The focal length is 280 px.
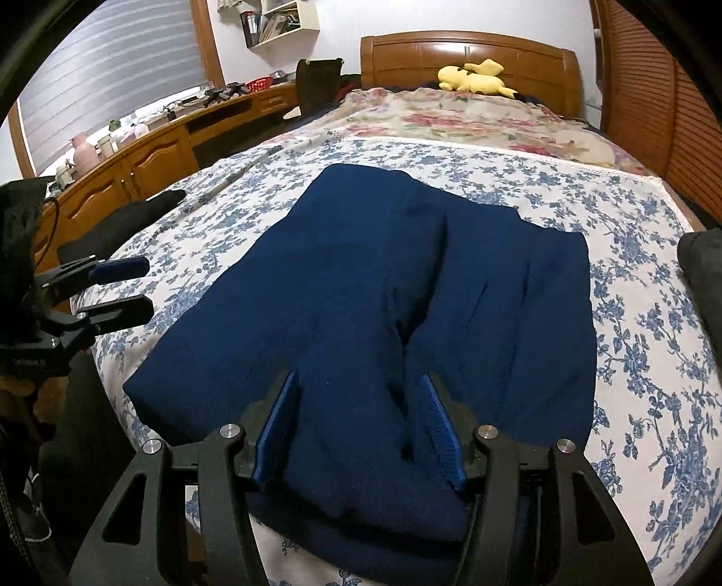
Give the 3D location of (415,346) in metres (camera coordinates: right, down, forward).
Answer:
(0.031, 0.020, 0.161)

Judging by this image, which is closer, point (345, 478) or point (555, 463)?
point (555, 463)

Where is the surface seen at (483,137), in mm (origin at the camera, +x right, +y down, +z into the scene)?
(330, -468, 625)

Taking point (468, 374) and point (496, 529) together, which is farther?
point (468, 374)

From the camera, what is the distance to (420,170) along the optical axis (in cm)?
46.0

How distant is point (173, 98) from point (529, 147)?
1.803 meters

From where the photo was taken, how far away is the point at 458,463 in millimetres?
68

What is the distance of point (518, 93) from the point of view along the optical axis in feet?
3.362

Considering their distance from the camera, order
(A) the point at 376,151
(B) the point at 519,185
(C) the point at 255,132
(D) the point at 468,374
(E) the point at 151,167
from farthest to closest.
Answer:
(C) the point at 255,132 > (E) the point at 151,167 > (A) the point at 376,151 > (B) the point at 519,185 > (D) the point at 468,374

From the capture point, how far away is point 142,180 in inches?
34.22

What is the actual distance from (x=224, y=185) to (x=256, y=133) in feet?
4.001

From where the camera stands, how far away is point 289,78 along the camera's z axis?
159.6 centimetres

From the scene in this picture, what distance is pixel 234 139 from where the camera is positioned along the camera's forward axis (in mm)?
1308

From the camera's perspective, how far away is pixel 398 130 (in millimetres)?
704

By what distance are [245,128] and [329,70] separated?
594 millimetres

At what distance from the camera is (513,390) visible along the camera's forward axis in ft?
0.447

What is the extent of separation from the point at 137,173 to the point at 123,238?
70.3cm

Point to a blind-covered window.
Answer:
(113, 67)
